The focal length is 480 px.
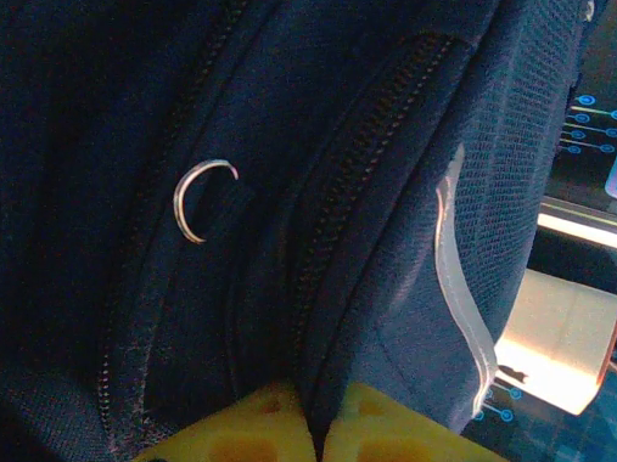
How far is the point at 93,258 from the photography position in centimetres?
8.2

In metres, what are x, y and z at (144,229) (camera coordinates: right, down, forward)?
(-0.027, 0.000, 0.078)

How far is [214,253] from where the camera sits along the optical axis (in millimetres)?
83

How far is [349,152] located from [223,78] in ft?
0.08

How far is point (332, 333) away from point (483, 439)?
77.5cm

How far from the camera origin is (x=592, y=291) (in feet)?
1.86

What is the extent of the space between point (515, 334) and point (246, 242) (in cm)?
56.0

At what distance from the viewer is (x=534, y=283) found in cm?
58.7

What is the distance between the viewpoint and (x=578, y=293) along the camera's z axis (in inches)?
22.27

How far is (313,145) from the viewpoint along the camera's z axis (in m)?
0.09

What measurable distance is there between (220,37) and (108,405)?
0.07 m

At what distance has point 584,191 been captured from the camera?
747 mm

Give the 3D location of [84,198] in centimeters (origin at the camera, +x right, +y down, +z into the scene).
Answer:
(-3.8, -0.6, 8.1)

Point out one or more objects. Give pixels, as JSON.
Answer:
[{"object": "small metal ring", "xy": [202, 197]}]

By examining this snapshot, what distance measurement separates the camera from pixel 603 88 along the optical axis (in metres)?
0.55
